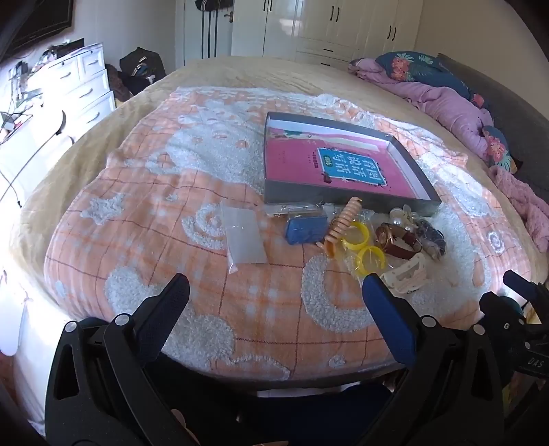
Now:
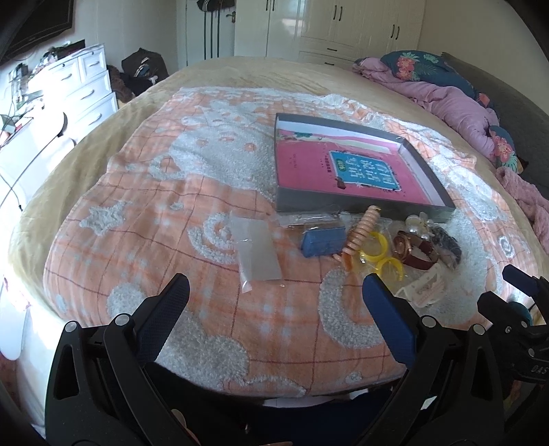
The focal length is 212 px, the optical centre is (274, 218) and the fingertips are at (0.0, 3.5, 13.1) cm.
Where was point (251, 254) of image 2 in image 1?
[238, 239]
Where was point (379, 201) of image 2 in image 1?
[363, 194]
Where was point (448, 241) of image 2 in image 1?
[432, 233]
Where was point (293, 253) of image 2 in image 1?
[278, 240]
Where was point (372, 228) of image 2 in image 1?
[354, 218]
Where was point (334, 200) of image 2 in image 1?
[319, 192]
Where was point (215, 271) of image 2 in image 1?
[205, 255]
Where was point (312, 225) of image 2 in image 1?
[295, 214]
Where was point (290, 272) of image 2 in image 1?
[275, 257]
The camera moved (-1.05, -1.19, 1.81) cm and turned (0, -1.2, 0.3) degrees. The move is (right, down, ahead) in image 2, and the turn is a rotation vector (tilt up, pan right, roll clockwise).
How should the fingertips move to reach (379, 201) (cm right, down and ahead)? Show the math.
Match in image 1: (363, 194)
Lens distortion: too large to triangulate
Depth ≈ 24.4 cm
Right of the camera ≈ 13.3 cm
Down from the camera ≈ -2.2 cm
Offset = (right, down, depth) - fingertips = (13.3, -2.2, 24.4) - (0.0, 3.5, 13.1) = (13.3, -5.7, 11.3) cm
If I closed now, would that point be between the fingertips? no
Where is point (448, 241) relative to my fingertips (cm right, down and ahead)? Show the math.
Match in image 1: (432, 233)
Lens distortion: too large to triangulate
Depth ≈ 22.4 cm
Right of the camera ≈ 24.7 cm
Down from the camera ≈ 3.2 cm
Offset = (right, down, depth) - fingertips = (24.7, 3.2, 22.4) - (0.0, 3.5, 13.1) = (24.7, -0.3, 9.3) cm
If I closed now, would that point be between the fingertips? no
